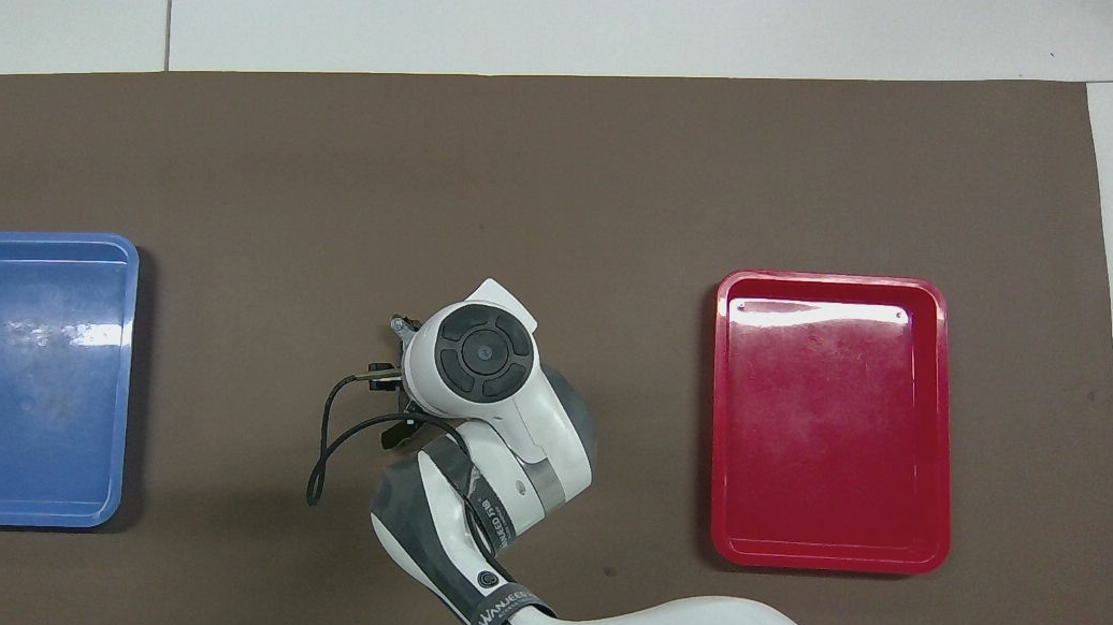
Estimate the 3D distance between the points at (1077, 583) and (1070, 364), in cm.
25.0
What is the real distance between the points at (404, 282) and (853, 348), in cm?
52.9
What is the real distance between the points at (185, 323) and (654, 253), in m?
0.561
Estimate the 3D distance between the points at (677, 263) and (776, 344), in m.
0.148
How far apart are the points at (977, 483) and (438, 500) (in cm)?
68.4
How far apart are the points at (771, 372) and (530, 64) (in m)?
0.471
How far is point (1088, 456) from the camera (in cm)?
84.7
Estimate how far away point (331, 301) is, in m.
0.872
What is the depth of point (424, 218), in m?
0.880
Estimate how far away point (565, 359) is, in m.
0.858
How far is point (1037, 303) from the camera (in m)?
0.873
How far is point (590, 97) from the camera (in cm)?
89.2
